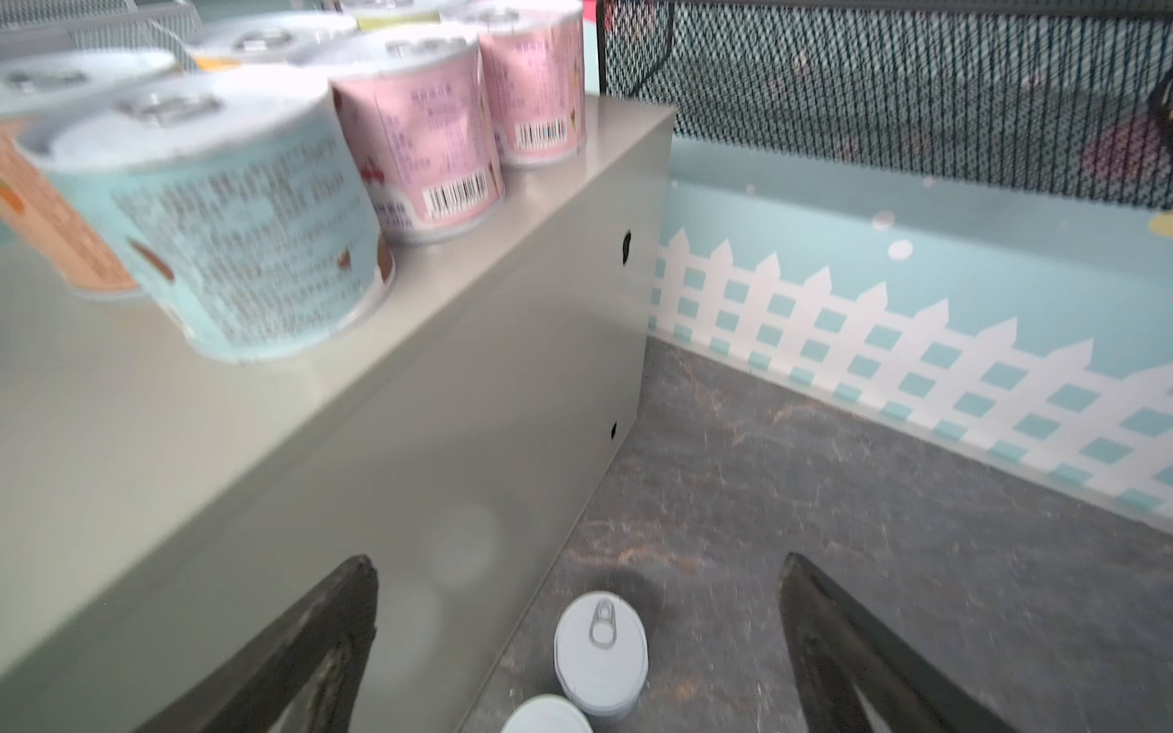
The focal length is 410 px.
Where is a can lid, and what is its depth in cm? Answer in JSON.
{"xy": [600, 642], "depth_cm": 32.8}
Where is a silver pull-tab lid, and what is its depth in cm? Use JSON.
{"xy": [165, 110], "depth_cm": 12.2}
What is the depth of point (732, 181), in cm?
49.3
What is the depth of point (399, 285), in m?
0.163
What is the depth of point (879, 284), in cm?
47.5
